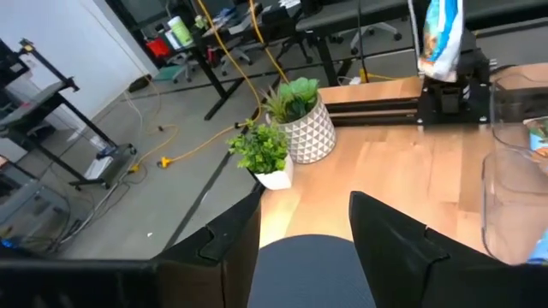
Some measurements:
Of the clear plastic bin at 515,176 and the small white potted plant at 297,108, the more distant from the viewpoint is the small white potted plant.
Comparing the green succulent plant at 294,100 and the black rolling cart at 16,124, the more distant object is the black rolling cart.
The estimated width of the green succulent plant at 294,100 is 4.4 in.
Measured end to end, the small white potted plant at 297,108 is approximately 7.2 in.
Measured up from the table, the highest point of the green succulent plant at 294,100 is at 6.3 in.
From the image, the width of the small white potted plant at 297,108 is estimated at 4.4 in.
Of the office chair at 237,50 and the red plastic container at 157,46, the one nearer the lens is the red plastic container.
